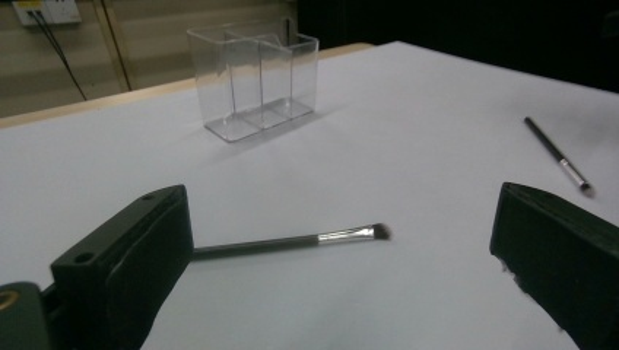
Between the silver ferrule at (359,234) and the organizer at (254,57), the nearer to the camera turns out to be the silver ferrule.
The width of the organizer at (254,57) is 12.9 cm.
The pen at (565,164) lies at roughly 31.1 cm from the camera.
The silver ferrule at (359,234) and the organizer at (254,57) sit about 18.9 cm from each other.
